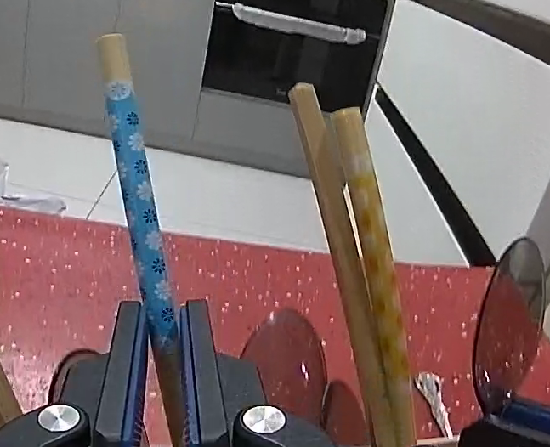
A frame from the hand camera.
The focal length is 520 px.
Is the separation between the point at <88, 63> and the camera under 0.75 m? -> no
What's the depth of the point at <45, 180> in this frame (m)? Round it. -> 1.54 m
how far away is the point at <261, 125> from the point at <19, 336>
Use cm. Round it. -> 162 cm
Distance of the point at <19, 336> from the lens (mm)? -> 305 mm
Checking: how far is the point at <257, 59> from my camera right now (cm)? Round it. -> 174 cm
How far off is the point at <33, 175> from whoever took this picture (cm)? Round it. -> 155 cm
